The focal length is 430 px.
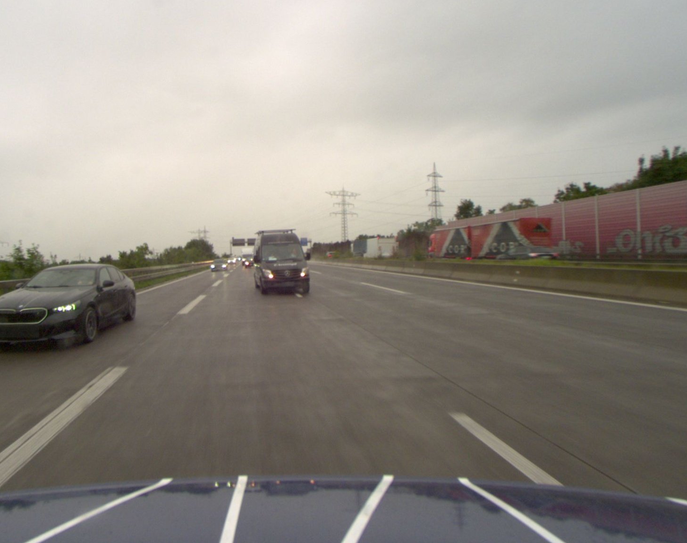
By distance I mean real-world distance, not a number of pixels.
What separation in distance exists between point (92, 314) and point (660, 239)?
4209 cm

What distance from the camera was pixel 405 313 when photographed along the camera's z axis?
1222cm

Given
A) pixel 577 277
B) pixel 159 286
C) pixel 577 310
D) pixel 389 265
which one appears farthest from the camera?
pixel 389 265

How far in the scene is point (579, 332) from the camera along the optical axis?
9.61m

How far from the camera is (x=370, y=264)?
3892cm

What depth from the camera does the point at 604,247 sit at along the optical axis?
44.0 meters

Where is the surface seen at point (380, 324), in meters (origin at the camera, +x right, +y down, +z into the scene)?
(0.71, 1.20, 10.41)

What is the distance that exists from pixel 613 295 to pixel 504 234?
90.8 ft

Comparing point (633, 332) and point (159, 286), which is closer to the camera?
point (633, 332)

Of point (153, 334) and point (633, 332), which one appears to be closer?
point (153, 334)

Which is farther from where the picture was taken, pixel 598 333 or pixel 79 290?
pixel 598 333

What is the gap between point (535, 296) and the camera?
16.2 meters

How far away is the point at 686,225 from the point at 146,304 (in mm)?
38040

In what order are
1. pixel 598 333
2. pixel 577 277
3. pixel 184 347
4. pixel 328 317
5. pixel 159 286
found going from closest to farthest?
pixel 184 347, pixel 598 333, pixel 328 317, pixel 577 277, pixel 159 286

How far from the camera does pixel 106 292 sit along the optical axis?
27.2 ft

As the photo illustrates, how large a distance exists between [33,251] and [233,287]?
10.8 metres

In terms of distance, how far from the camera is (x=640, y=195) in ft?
132

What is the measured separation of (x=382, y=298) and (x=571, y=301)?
17.4ft

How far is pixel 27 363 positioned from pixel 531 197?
65559 mm

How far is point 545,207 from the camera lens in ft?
167

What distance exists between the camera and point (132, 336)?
8.61m

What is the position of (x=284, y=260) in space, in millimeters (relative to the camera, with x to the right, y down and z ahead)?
(-2879, -498, 19592)

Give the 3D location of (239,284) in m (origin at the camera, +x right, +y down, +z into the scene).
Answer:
(-6.24, 0.75, 24.43)
